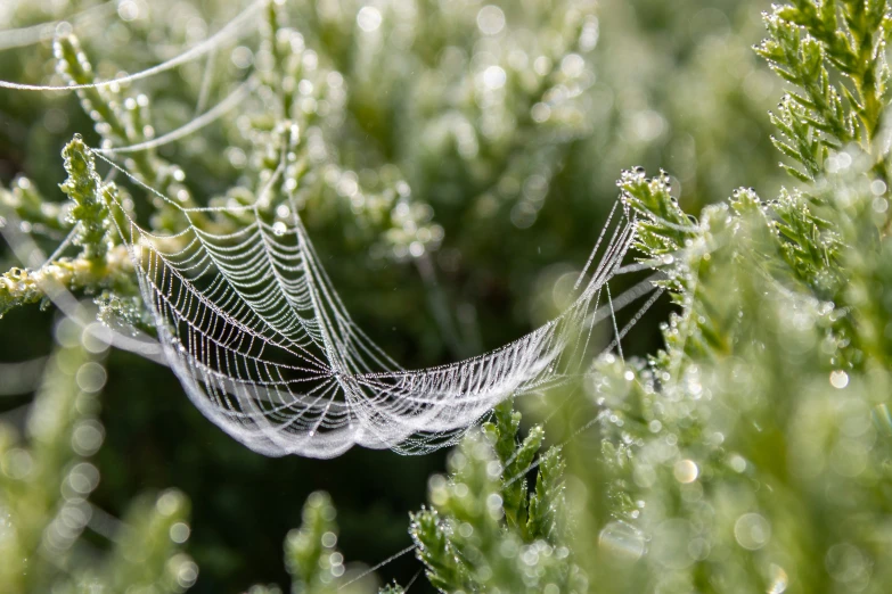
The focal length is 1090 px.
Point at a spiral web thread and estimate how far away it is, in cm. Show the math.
Position in the image: (311, 340)
Opposite edges: (147, 304), (557, 381)
Size in pixels = √((557 − 147)² + (381 − 304)²) = 417 px
Physical size ≈ 9.5 cm
Depth = focal length × physical size ÷ size in pixels = 1090 × 9.5 ÷ 417 = 24.8 cm
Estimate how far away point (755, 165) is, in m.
0.299
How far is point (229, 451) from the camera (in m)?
0.257
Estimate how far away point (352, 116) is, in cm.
30.8
